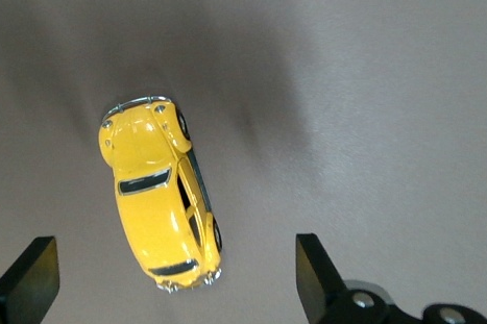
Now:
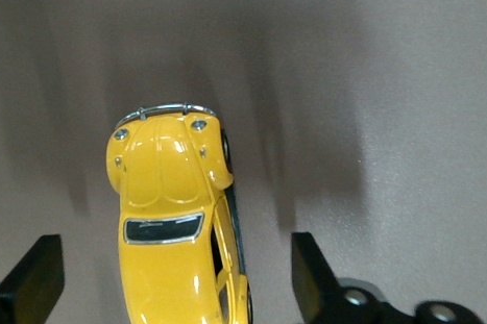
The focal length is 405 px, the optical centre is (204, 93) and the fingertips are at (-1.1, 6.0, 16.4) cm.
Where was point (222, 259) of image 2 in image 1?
[189, 198]
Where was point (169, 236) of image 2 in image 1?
[149, 185]
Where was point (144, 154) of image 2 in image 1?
[125, 136]
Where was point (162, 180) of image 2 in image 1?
[139, 151]
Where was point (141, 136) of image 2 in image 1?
[121, 124]
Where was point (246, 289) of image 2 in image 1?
[212, 220]
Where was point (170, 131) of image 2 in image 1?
[141, 117]
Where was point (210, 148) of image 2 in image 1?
[169, 123]
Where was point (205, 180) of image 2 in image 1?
[169, 145]
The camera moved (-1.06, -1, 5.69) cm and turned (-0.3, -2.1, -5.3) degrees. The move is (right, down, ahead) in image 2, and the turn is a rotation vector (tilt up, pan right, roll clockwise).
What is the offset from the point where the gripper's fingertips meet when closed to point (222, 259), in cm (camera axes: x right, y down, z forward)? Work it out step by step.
Same point in image 1: (189, 198)
Lens distortion: small
Corrected for the turn = (189, 198) rotated by (0.3, 2.1, 5.3) degrees = (194, 194)
Disparity in y = 194 − 259 = -65 px
Pixels from centre = 194 − 93 = 101 px
Depth = (focal length × move down − pixels from centre × move ahead) ÷ disparity = (405 × (-1) − 101 × 5.69) ÷ (-65) = (-405 − 574.69) ÷ (-65) = -979.69 ÷ (-65) = 15.1 cm
Right of the camera = (x − centre x) × depth ÷ focal length = (222 − 204) × 15.1 ÷ 405 = 0.7 cm
Down from the camera = (y − centre y) × depth ÷ focal length = (259 − 93) × 15.1 ÷ 405 = 6.2 cm
From the fingertips = (right, down, depth) − fingertips = (0.7, 6.2, 15.1) − (-1.1, 6.0, 16.4) = (1.8, 0.2, -1.3) cm
If I closed now, would that point be between the fingertips? yes
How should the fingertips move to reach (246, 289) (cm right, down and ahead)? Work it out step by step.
Same point in image 1: (212, 220)
Lens distortion: small
Corrected for the turn = (212, 220) rotated by (0.3, 2.1, 5.3) degrees = (215, 219)
Disparity in y = 219 − 289 = -70 px
Pixels from centre = 219 − 93 = 126 px
Depth = (focal length × move down − pixels from centre × move ahead) ÷ disparity = (405 × (-1) − 126 × 5.69) ÷ (-70) = (-405 − 716.94) ÷ (-70) = -1121.94 ÷ (-70) = 16.0 cm
Right of the camera = (x − centre x) × depth ÷ focal length = (246 − 204) × 16.0 ÷ 405 = 1.7 cm
Down from the camera = (y − centre y) × depth ÷ focal length = (289 − 93) × 16.0 ÷ 405 = 7.7 cm
From the fingertips = (right, down, depth) − fingertips = (1.7, 7.7, 16.0) − (-1.1, 6.0, 16.4) = (2.8, 1.7, -0.4) cm
If I closed now, would that point be between the fingertips? no
